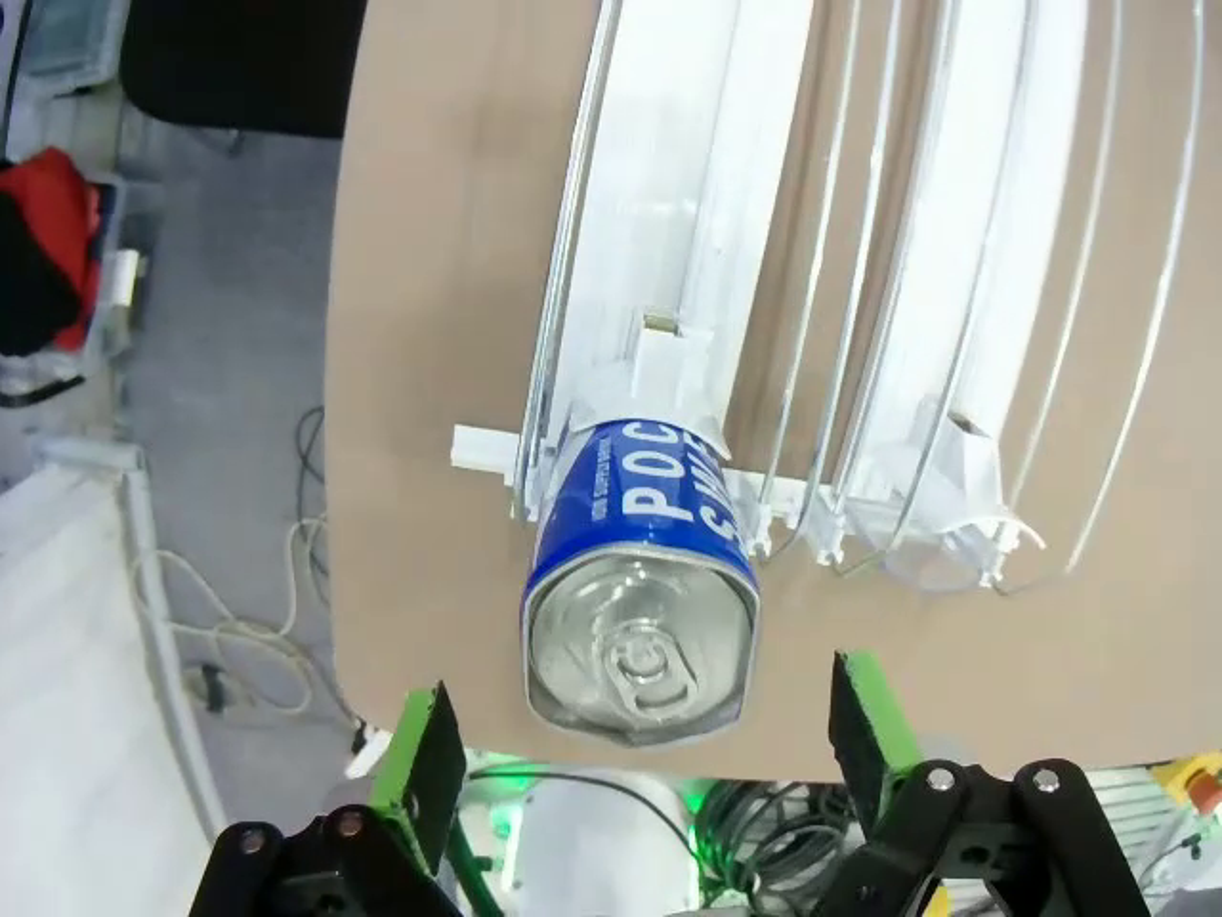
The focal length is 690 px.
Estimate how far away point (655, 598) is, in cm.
13.2
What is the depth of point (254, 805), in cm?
168.0
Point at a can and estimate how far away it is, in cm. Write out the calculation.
Location: (642, 591)
Edges: (533, 568), (758, 600)
Size in pixels = √((758 - 533)² + (600 - 568)²) = 227 px
True size ≈ 4.5 cm
Distance from the camera = focal length · true size / size in pixels = 690 · 4.5 / 227 = 13.7 cm
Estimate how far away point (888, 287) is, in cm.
23.9
